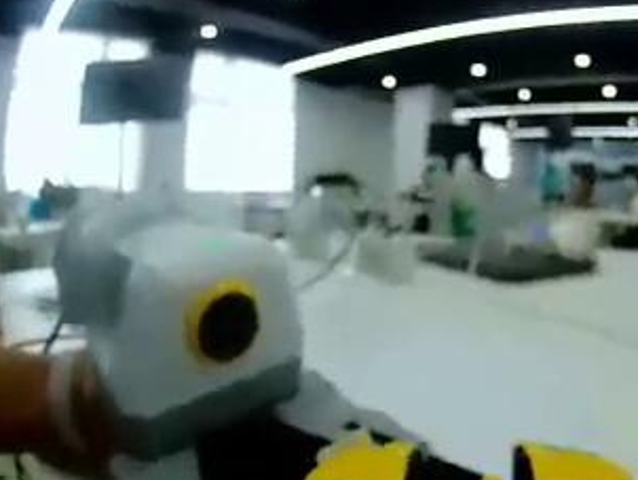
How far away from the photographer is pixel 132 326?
0.398 feet

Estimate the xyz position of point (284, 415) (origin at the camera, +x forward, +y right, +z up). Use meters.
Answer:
(0.158, -0.016, -0.064)

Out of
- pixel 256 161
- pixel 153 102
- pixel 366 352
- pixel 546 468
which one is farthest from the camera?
pixel 256 161

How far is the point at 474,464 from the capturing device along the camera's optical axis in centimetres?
21.0

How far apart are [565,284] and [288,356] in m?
0.625

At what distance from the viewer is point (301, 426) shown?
0.154 metres

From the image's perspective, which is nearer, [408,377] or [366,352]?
[408,377]

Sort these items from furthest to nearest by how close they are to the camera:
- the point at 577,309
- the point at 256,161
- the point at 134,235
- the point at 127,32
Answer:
the point at 256,161 > the point at 127,32 > the point at 577,309 > the point at 134,235

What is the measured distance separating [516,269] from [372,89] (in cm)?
593.7

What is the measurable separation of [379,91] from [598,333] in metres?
6.211

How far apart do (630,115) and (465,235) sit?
477.0 centimetres

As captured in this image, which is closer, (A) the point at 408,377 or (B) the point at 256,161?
(A) the point at 408,377

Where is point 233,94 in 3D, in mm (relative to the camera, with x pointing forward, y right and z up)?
(5033, -1076, 1659)

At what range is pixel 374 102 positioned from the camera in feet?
20.281

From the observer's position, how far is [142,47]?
4284 mm

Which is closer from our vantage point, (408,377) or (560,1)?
(408,377)

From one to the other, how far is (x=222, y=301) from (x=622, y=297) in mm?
597

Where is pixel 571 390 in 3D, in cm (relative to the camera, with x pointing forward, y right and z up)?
(27.8, 17.9, -11.3)

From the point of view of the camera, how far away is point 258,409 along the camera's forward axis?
15.5cm

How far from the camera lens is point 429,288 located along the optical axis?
65.6 centimetres

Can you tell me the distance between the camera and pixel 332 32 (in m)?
4.888

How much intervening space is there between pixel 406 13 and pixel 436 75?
1575 millimetres

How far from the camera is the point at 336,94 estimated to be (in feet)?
19.290
